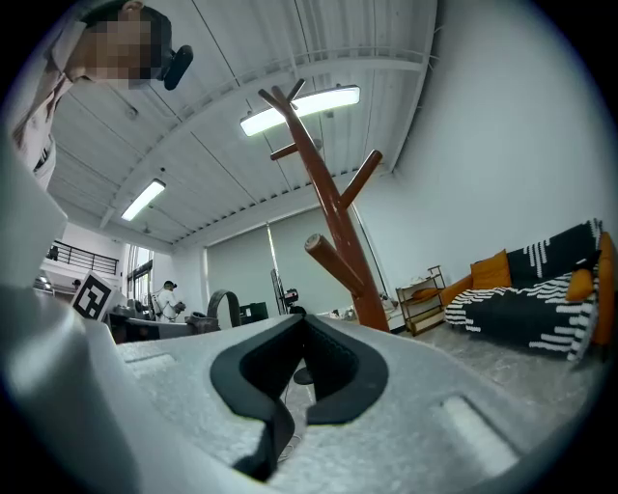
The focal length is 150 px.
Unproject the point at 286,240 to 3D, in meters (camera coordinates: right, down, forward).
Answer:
(-0.428, -0.072, 2.758)

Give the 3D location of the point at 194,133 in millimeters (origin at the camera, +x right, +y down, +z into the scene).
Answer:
(-1295, -1261, 1156)

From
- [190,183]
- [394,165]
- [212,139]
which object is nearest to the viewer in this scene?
[212,139]

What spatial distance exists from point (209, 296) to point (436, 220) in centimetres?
451.4

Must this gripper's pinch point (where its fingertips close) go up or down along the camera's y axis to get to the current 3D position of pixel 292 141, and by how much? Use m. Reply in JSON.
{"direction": "up", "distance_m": 1.436}

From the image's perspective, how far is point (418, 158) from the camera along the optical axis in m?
1.725

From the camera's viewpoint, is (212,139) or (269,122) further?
(212,139)

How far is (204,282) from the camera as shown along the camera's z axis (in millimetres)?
2757

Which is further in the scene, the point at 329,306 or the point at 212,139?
the point at 329,306

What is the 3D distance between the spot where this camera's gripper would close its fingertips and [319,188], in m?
0.171

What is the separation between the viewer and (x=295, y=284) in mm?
2494

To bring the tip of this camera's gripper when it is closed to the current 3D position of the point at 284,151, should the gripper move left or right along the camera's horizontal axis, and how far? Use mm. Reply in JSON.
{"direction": "left", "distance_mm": 47}

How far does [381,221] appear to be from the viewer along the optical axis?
230.0cm

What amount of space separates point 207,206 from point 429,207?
3.834 meters

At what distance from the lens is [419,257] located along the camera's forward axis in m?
2.011

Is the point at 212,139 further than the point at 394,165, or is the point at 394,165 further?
the point at 394,165

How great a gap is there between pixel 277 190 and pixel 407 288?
2637 millimetres

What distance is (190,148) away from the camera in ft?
4.246

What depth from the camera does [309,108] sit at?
1048mm

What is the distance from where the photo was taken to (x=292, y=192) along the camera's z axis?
2.714 metres

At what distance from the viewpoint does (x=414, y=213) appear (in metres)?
2.191

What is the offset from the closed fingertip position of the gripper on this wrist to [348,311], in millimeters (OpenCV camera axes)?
(637, 1016, 2066)

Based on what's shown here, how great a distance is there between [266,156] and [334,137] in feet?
3.322

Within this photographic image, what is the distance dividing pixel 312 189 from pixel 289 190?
441mm

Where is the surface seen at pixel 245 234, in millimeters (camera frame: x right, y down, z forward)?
(-1337, -203, 2952)

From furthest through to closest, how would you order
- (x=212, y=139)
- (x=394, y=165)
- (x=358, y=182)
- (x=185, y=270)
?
(x=185, y=270) → (x=394, y=165) → (x=212, y=139) → (x=358, y=182)

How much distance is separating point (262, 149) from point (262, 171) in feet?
1.302
